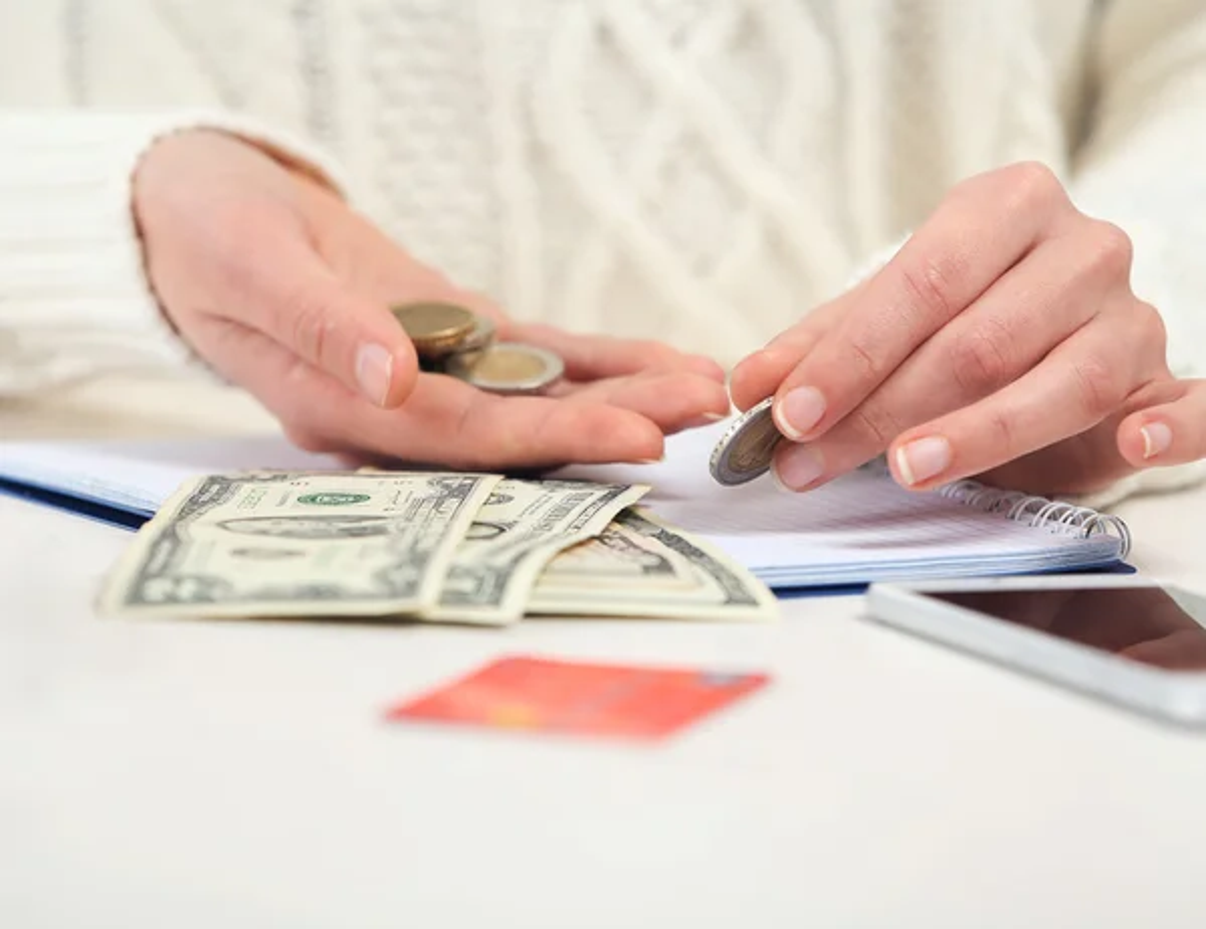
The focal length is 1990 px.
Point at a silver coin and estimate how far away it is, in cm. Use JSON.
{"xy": [507, 368], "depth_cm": 56.3}
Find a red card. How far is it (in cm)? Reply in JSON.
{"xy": [581, 698], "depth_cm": 36.1}
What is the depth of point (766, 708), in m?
0.366
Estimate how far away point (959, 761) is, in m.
0.348
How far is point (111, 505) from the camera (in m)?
0.503
